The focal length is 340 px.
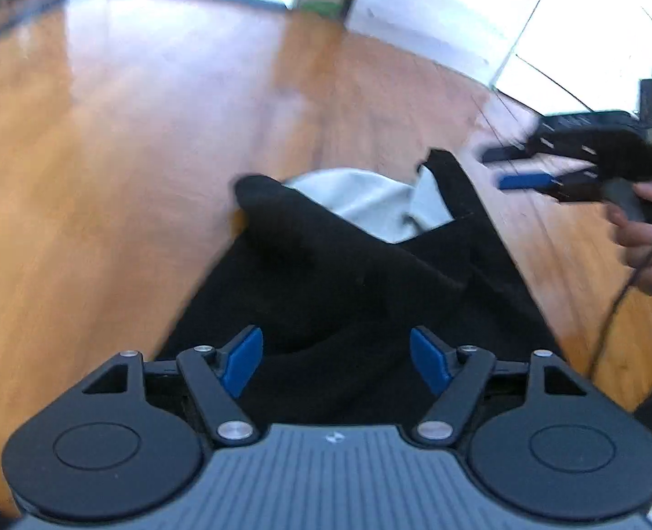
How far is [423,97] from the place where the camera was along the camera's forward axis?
527 millimetres

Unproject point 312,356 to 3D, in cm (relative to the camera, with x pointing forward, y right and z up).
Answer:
(21.3, -0.9, -5.8)

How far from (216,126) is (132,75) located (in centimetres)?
18.2

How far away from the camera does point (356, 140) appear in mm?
377

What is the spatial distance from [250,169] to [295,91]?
184 mm

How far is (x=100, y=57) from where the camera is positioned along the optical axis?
1.217 ft

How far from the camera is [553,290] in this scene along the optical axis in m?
0.329

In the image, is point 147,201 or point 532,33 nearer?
point 147,201

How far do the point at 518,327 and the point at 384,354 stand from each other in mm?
145

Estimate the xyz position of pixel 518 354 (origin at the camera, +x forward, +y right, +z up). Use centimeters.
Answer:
(26.3, 17.1, -8.0)

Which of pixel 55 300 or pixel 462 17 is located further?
pixel 462 17

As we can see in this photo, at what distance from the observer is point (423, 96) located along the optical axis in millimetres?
530

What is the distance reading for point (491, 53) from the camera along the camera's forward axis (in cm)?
67.6

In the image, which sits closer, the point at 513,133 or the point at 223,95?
the point at 223,95

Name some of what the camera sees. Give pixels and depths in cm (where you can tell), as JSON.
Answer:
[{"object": "cable", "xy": [614, 308]}, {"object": "wooden floor", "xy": [102, 177], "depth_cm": 25.1}]

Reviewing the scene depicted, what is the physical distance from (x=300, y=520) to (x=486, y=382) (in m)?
0.061

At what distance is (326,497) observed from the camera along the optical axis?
0.148 ft

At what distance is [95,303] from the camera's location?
193mm
